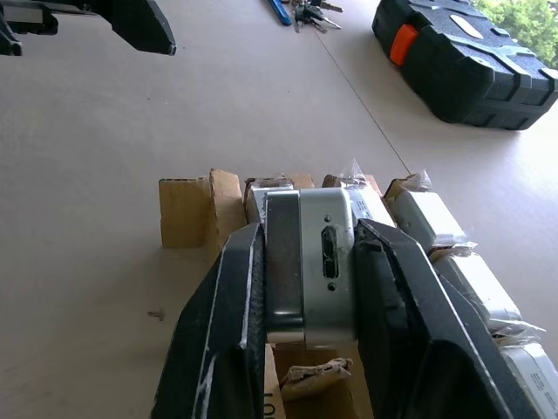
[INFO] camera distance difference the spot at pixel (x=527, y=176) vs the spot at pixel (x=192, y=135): 0.08m
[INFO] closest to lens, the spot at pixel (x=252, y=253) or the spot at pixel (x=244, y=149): The spot at pixel (x=252, y=253)
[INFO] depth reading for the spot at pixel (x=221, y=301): 0.06m
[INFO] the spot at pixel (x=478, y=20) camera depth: 0.46m
